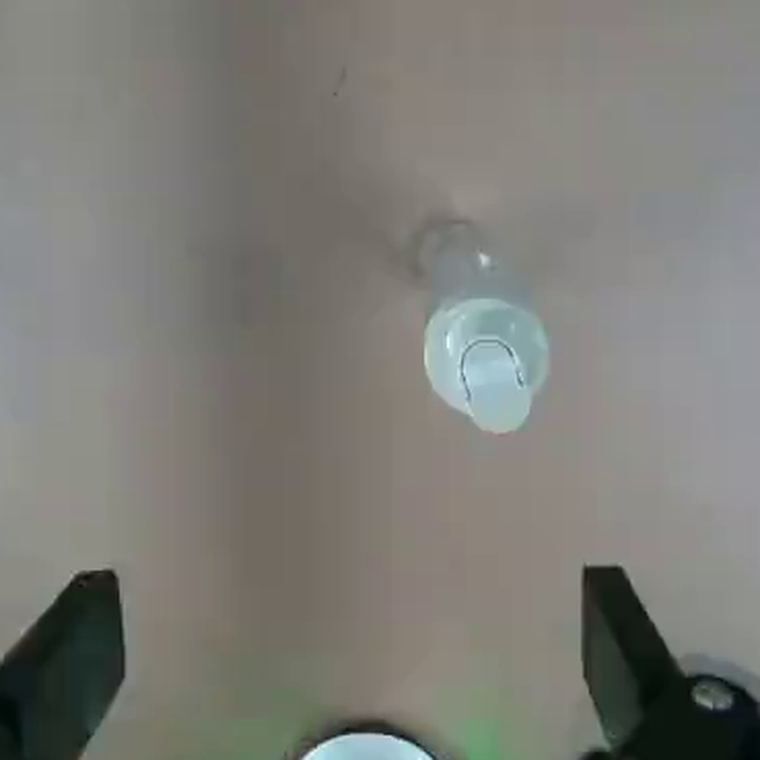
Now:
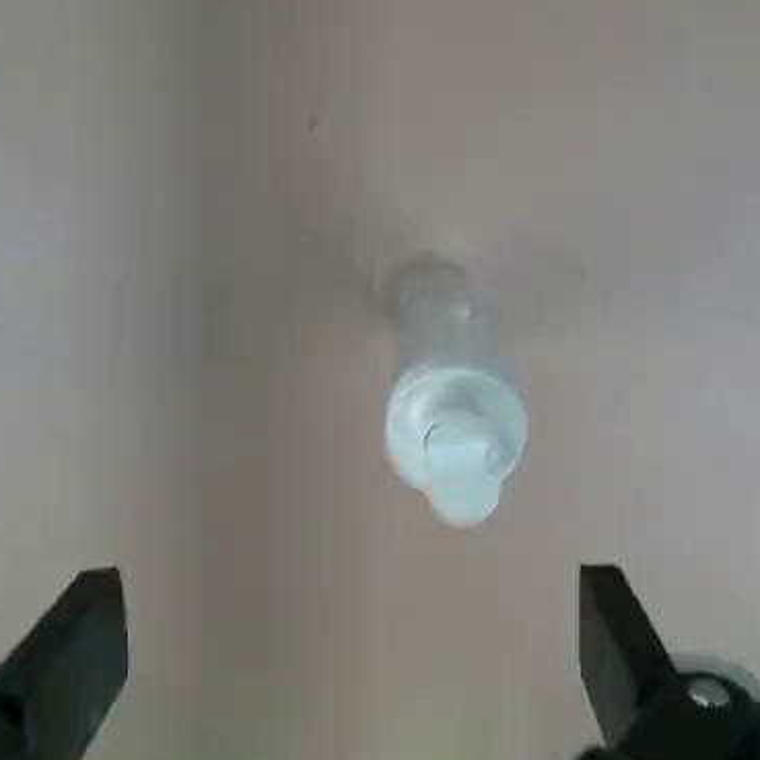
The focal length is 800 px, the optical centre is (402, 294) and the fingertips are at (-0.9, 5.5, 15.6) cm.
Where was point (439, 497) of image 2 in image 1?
[475, 409]
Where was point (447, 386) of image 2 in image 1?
[478, 314]
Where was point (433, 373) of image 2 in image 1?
[465, 304]
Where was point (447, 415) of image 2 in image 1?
[480, 339]
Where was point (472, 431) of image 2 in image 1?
[503, 351]
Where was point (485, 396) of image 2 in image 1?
[512, 323]
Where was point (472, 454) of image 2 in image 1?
[505, 370]
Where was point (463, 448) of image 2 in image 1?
[496, 365]
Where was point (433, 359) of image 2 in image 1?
[464, 292]
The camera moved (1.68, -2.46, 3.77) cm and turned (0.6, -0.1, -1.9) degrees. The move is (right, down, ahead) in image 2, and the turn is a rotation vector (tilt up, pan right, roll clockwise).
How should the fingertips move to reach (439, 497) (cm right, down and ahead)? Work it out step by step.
In image 1: (475, 409)
Lens distortion: small
Without the rotation = (475, 409) rotated by (-0.6, 0.1, 1.9) degrees = (473, 420)
Parallax in y = 420 - 497 = -77 px
Pixels from centre = 420 - 294 = 126 px
Depth = (focal length * move down - pixels from centre * move ahead) / parallax = (800 * (-2.46) - 126 * 3.77) / (-77) = (-1968 - 475.02) / (-77) = -2443.02 / (-77) = 31.7 cm
Right of the camera = (x - centre x) * depth / focal length = (439 - 402) * 31.7 / 800 = 1.5 cm
Down from the camera = (y - centre y) * depth / focal length = (497 - 294) * 31.7 / 800 = 8.0 cm
From the fingertips = (right, down, depth) - fingertips = (1.5, 8.0, 31.7) - (-0.9, 5.5, 15.6) = (2.4, 2.5, 16.1) cm
Between the fingers? no
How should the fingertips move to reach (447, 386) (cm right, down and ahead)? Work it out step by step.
In image 1: (478, 314)
Lens distortion: small
Without the rotation = (478, 314) rotated by (-0.6, 0.1, 1.9) degrees = (479, 325)
Parallax in y = 325 - 386 = -61 px
Pixels from centre = 325 - 294 = 31 px
Depth = (focal length * move down - pixels from centre * move ahead) / parallax = (800 * (-2.46) - 31 * 3.77) / (-61) = (-1968 - 116.87) / (-61) = -2084.87 / (-61) = 34.2 cm
Right of the camera = (x - centre x) * depth / focal length = (447 - 402) * 34.2 / 800 = 1.9 cm
Down from the camera = (y - centre y) * depth / focal length = (386 - 294) * 34.2 / 800 = 3.9 cm
From the fingertips = (right, down, depth) - fingertips = (1.9, 3.9, 34.2) - (-0.9, 5.5, 15.6) = (2.8, -1.6, 18.6) cm
Between the fingers? no
